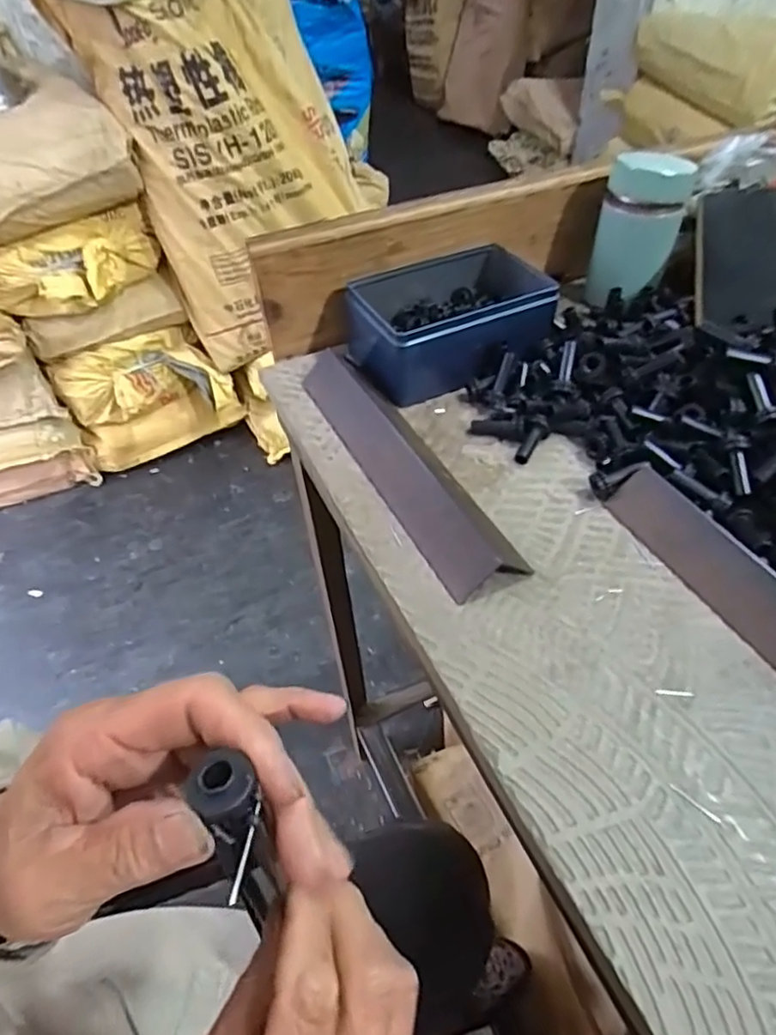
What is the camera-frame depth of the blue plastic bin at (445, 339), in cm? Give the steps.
Opposite edges: (348, 353), (558, 292)
Physical size across the line of sight ≈ 17.4 cm
Size in the image = √((558 - 348)² + (353 - 292)²) = 219 px
Focal length ≈ 620 px
Distance = focal length × physical size / size in the image = 620 × 17.4 / 219 = 49.3 cm
